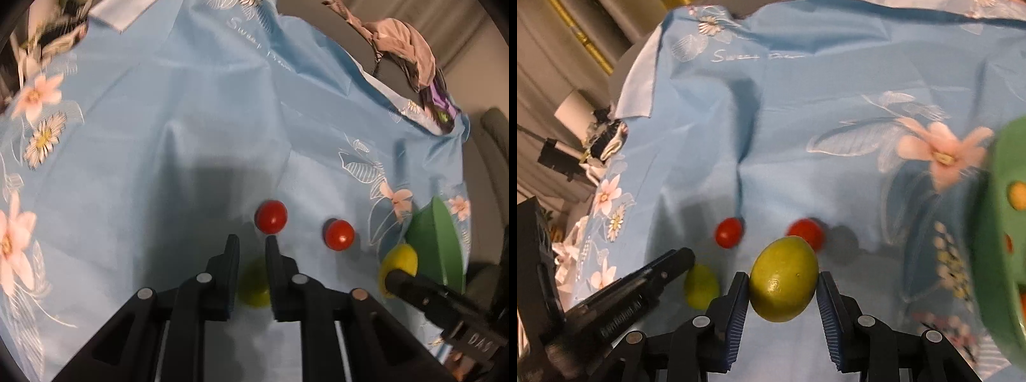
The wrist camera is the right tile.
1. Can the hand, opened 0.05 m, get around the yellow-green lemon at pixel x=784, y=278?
Yes
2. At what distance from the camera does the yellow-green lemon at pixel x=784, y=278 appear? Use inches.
4.3 in
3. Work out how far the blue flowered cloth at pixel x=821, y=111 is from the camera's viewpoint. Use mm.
257 mm
